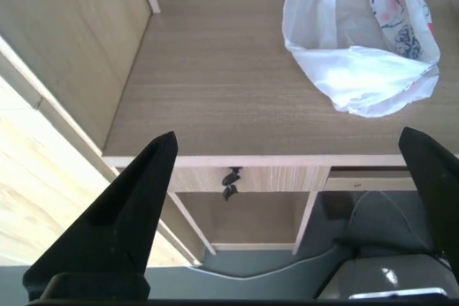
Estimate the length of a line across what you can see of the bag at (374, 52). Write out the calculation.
True span ≈ 19.6 cm
Endpoints: (291, 52), (439, 52)
Span in the image = 439 - 291 = 148 px
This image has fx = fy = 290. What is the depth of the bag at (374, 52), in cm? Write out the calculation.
Depth = focal length · true span / span in the image = 290 · 19.6 / 148 = 38.4 cm
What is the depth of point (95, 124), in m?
0.365
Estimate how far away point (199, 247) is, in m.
0.927
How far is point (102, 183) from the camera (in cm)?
41.5
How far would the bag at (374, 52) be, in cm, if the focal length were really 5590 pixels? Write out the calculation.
Depth = focal length · true span / span in the image = 5590 · 19.6 / 148 = 740.3 cm
